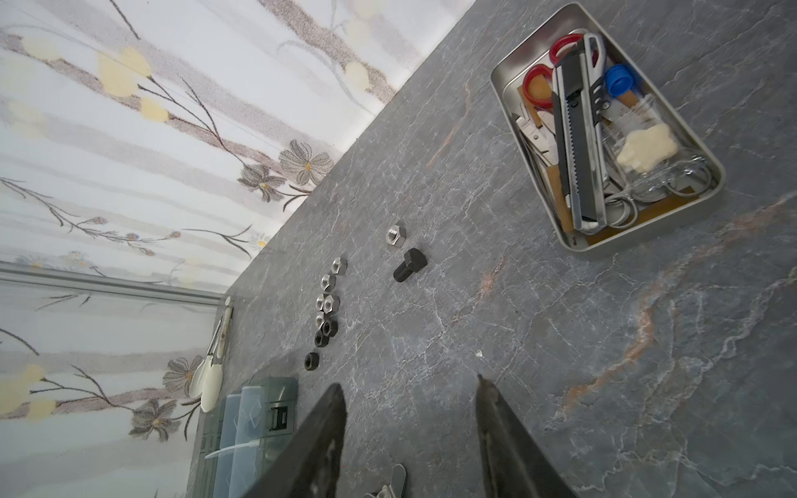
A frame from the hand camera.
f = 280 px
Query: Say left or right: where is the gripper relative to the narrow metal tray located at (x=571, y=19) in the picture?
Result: left
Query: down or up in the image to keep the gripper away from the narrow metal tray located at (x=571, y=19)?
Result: down
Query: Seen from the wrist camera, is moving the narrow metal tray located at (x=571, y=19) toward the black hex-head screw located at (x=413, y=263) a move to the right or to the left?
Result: left
